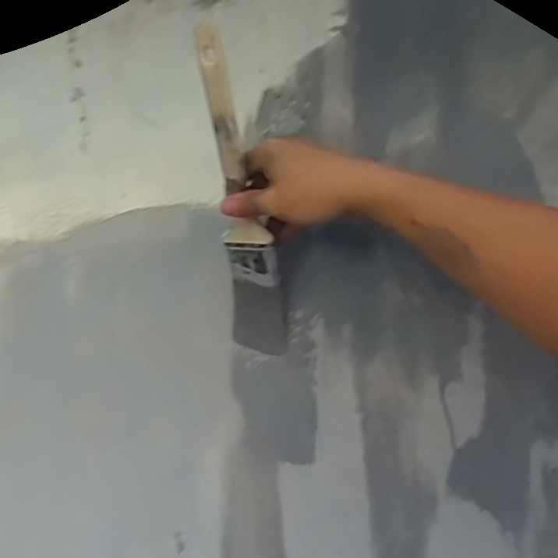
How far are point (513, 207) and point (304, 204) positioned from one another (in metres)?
0.141

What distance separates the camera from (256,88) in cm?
53.8

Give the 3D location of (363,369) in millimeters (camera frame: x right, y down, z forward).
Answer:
(76, 81, 467)

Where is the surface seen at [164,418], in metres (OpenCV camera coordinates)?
(-0.119, 0.145, 0.543)

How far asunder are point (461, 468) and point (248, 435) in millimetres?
194

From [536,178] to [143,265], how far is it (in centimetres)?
39.6

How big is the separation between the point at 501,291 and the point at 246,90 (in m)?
0.336

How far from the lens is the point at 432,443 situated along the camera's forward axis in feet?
1.427

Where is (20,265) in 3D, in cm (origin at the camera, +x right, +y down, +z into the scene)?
(-31.3, -1.7, 63.4)

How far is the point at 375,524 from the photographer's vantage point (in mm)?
451

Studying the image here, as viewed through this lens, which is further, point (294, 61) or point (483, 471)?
point (294, 61)

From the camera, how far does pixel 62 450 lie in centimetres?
58.2

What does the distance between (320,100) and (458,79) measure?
0.420 feet

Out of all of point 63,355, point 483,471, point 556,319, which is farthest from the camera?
point 63,355

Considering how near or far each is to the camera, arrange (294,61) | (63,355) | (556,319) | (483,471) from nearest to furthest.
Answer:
(556,319), (483,471), (294,61), (63,355)

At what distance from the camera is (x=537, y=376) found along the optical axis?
1.305 ft

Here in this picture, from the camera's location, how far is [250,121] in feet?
1.744

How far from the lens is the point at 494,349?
0.419 metres

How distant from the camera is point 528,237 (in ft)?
1.078

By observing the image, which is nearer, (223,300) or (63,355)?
(223,300)

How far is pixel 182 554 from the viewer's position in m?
0.519

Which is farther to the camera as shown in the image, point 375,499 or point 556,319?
point 375,499

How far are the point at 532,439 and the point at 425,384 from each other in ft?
0.289
